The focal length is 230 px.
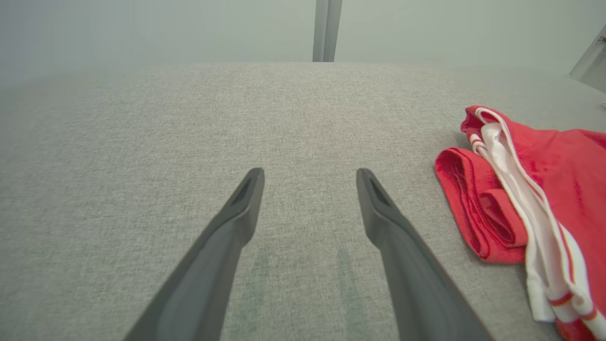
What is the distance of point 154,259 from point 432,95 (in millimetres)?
324

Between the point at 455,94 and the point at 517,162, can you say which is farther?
the point at 455,94

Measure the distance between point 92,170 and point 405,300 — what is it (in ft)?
0.74

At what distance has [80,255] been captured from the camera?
129 mm

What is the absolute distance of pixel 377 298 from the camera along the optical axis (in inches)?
4.94

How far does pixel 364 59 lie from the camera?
719 mm

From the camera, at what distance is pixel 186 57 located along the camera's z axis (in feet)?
2.02

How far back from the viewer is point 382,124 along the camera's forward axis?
0.757 ft

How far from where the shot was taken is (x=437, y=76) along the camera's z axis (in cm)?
34.6

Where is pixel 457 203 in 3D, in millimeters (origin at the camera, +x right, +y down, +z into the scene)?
(111, 31, 164)

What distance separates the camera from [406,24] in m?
0.66

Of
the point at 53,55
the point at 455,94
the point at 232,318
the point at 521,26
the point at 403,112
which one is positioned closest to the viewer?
the point at 232,318

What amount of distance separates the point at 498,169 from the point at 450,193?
0.04 metres

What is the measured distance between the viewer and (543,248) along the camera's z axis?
0.431ft

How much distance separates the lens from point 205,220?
0.490ft

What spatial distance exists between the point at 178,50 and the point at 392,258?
2.359ft

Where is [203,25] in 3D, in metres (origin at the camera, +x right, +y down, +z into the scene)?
(-0.252, -0.343, 0.573)

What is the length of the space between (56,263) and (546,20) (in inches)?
48.43

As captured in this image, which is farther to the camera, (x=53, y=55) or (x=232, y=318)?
(x=53, y=55)

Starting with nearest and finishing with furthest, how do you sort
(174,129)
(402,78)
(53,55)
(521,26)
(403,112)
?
(174,129), (403,112), (402,78), (53,55), (521,26)

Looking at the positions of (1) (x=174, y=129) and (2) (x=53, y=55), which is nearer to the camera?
(1) (x=174, y=129)

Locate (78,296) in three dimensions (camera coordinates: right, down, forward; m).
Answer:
(-0.121, 0.073, 0.115)
